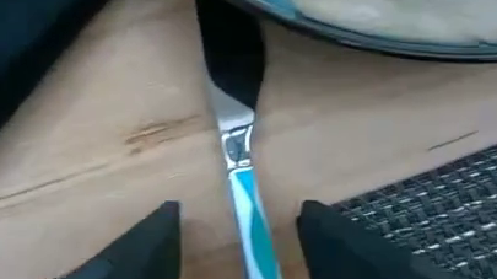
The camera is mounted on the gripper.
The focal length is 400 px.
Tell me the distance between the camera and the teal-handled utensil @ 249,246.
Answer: 4.2 inches
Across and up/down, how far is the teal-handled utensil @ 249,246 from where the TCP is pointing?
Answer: Right: 0.1 inches / down: 0.2 inches
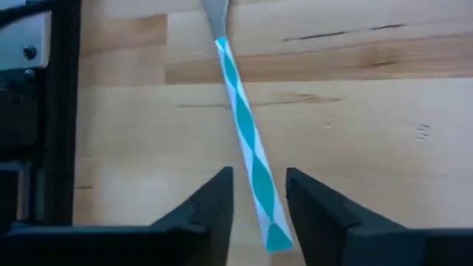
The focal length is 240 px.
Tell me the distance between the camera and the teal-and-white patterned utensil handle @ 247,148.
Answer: 5.2 inches
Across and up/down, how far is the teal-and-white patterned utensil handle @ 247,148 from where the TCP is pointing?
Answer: Left: 0.2 inches / up: 0.2 inches
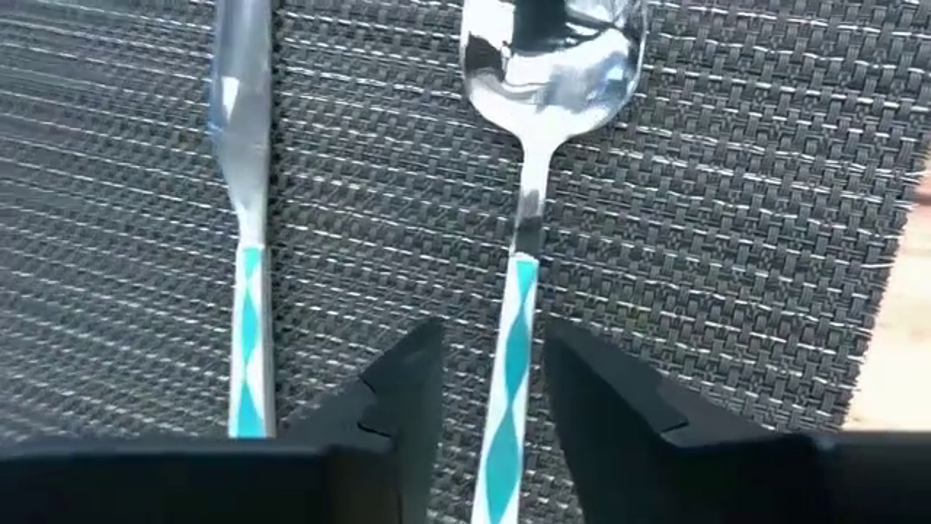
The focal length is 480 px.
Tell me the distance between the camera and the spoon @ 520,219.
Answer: 4.9 inches
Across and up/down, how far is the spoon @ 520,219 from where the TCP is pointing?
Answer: Right: 0.2 inches / up: 0.9 inches
